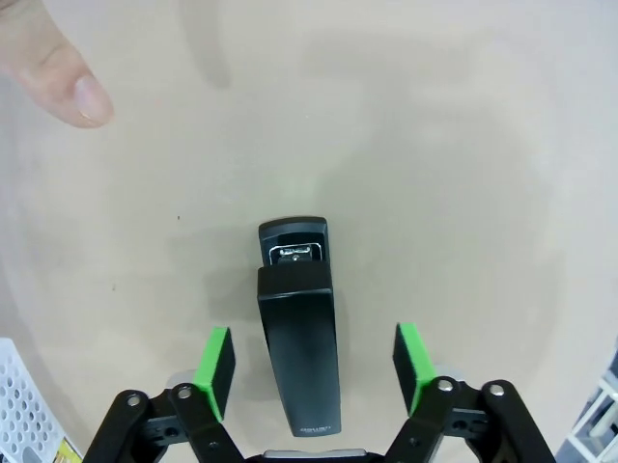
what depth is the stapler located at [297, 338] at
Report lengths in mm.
129 mm from the camera.
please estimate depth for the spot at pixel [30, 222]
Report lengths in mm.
Its depth is about 158 mm.
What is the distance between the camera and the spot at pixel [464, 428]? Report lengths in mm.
Around 86 mm.
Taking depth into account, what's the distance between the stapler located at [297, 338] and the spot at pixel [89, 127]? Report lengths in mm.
I'd say 142 mm.
